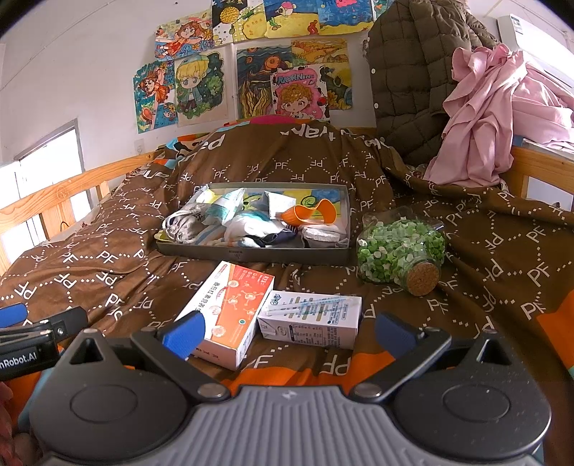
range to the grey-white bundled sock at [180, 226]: 45.7 cm
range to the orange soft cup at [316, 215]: 45.5 cm
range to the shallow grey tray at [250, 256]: 42.6 cm
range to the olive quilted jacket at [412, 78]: 64.7 cm
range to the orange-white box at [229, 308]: 27.9 cm
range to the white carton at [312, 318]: 27.5 cm
